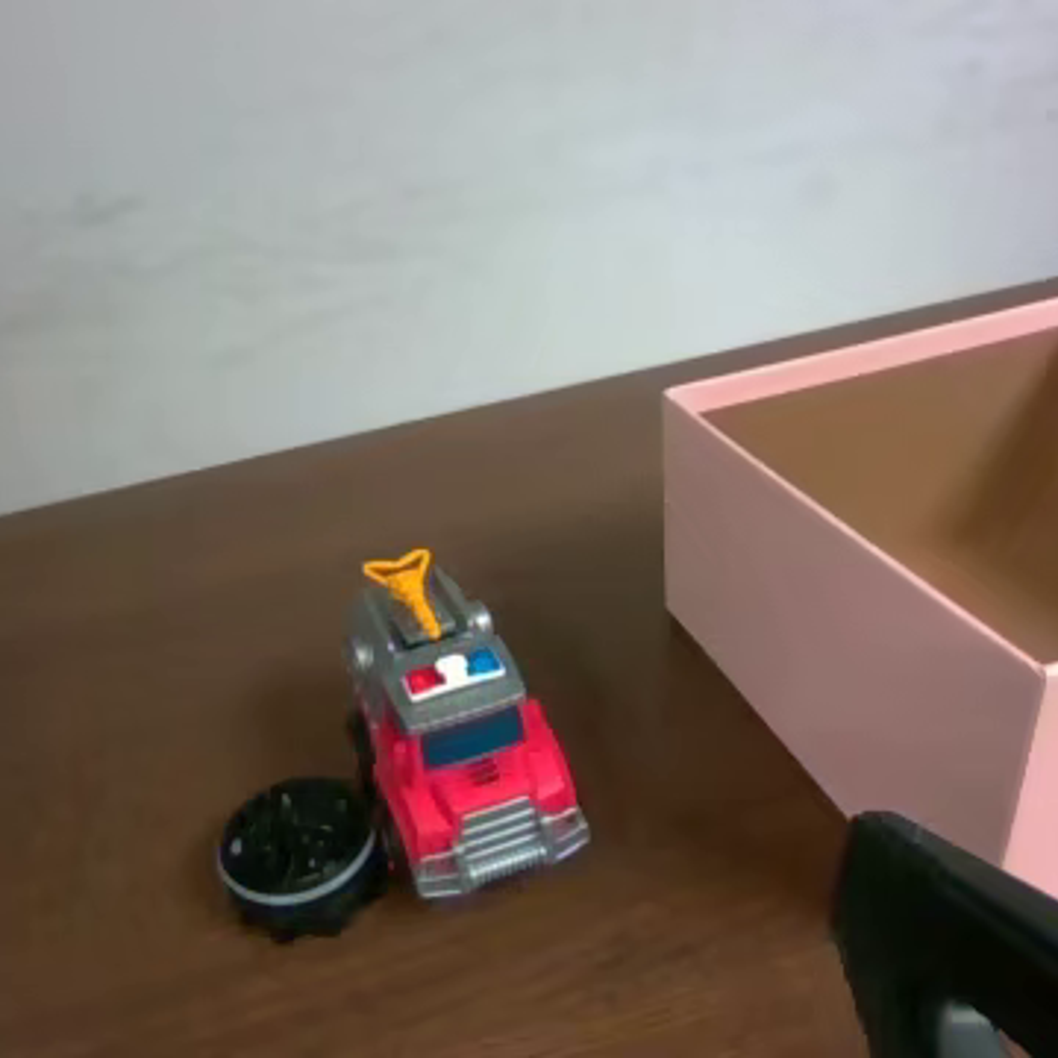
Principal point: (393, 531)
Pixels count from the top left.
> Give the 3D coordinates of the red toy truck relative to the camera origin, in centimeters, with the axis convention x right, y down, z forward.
(2.0, 6.4, 28.6)
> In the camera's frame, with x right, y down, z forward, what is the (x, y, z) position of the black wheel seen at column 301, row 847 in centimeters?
(-2.9, 10.1, 30.5)
